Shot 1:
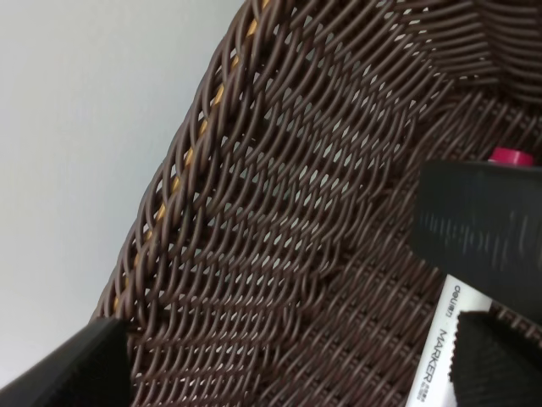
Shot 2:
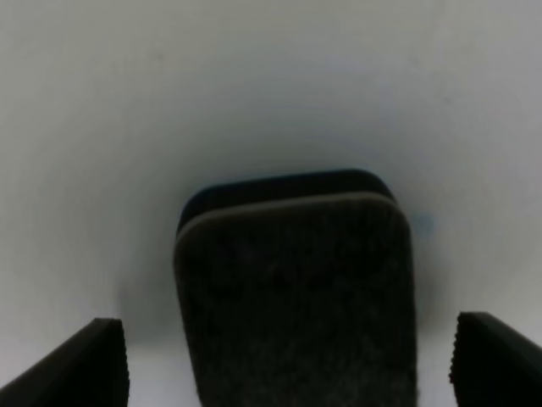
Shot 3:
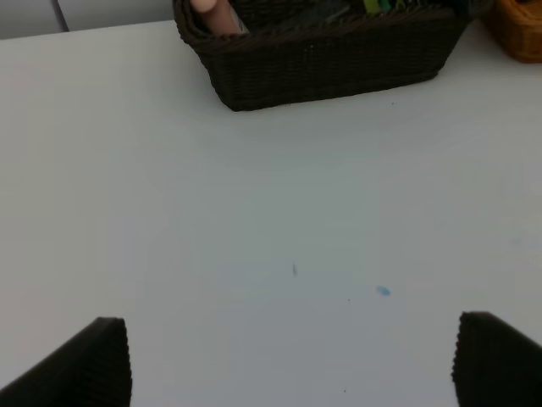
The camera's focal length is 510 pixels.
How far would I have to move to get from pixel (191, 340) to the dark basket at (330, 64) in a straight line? Roughly 11.4 inches.
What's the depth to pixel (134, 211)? Roughly 18.4 inches.
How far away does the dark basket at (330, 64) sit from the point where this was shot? Roughly 19.9 inches.
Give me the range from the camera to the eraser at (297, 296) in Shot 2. Roughly 4.3 inches.
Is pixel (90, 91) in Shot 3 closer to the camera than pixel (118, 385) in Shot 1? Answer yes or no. No.
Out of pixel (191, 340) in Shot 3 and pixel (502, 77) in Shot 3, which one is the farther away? Pixel (502, 77) in Shot 3.
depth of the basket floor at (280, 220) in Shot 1 Roughly 8.6 inches.
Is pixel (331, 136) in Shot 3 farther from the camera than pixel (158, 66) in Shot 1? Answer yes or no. Yes.
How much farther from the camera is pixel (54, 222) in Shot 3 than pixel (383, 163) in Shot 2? 13.5 inches.
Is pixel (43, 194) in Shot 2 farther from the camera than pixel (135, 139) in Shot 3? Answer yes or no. No.
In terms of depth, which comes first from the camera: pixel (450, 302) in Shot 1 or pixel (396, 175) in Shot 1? Pixel (450, 302) in Shot 1.
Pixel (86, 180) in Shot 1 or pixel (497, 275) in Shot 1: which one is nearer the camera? Pixel (497, 275) in Shot 1.
